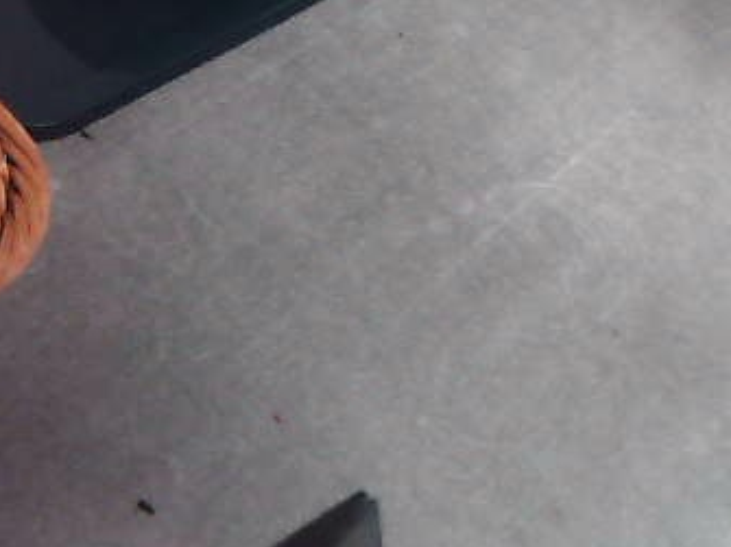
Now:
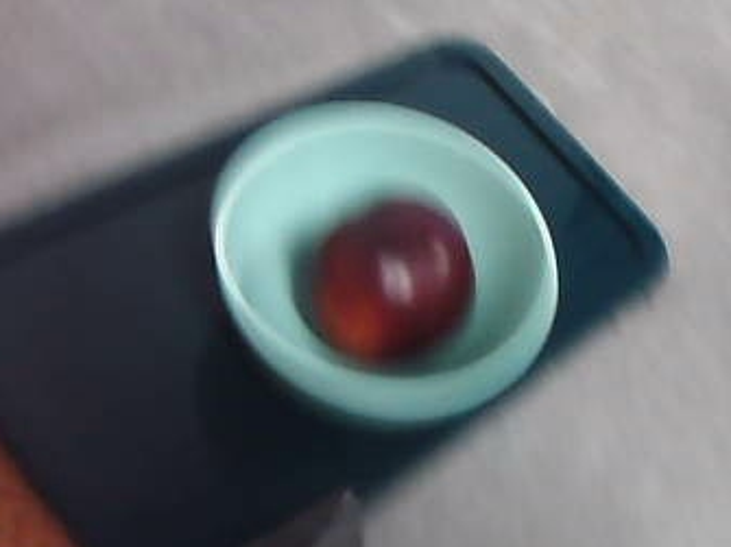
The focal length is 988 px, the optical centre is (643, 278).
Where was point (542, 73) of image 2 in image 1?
out of view
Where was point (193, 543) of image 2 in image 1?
[27, 57]
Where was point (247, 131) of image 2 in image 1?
out of view
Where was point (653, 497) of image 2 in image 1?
[521, 69]
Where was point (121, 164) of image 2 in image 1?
out of view
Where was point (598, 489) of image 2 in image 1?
[464, 56]
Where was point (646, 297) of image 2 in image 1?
out of view
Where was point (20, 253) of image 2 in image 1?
out of view
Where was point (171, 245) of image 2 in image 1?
out of view
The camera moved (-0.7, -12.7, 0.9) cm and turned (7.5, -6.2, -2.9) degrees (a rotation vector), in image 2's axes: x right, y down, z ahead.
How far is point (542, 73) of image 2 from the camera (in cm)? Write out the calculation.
Match in image 1: out of view, so can't triangulate
Depth by eye: about 52.0 cm
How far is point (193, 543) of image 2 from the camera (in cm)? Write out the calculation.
Match in image 1: (27, 57)
Lens distortion: small
With the camera's turn undone = (27, 57) rotated by (-7.5, 6.2, 2.9) degrees = (185, 173)
Shift in y = 173 - 543 = -370 px
Pixels from centre = 173 - 278 = -105 px
Depth = (focal length * move down - pixels from centre * move ahead) / shift = (988 * (-12.7) - (-105) * 0.9) / (-370) = (-12547.6 - (-94.5)) / (-370) = -12453.1 / (-370) = 33.7 cm
